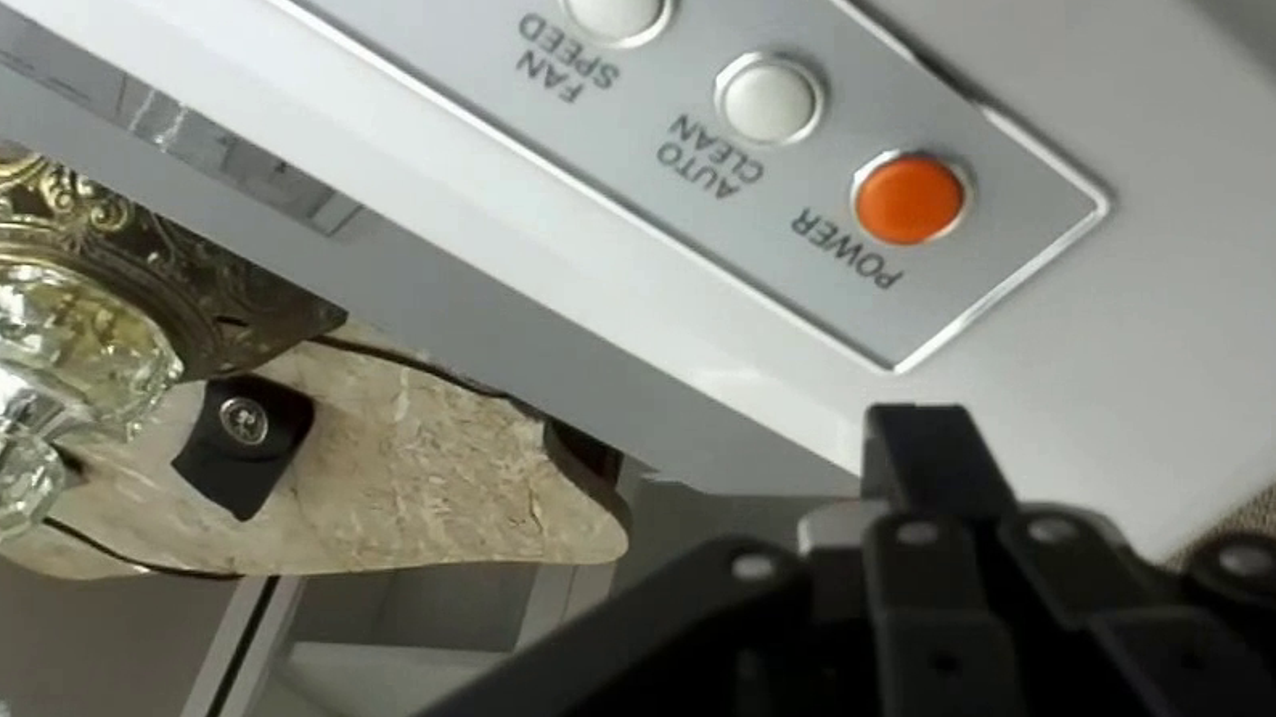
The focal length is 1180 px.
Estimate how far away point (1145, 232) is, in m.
0.181
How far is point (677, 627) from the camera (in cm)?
10.9
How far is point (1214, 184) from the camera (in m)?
0.175
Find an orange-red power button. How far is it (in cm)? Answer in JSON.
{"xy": [908, 190], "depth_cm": 17.6}
